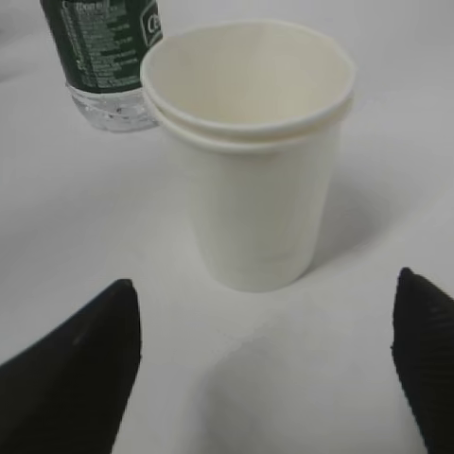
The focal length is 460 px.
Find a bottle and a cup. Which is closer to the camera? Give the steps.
Bottle: pixel (103, 37), depth ≈ 23.9 cm
Cup: pixel (253, 95), depth ≈ 18.9 cm
Depths: 18.9 < 23.9
Closer: cup
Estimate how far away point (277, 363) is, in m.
0.171
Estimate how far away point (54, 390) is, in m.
0.073
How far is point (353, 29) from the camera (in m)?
0.393
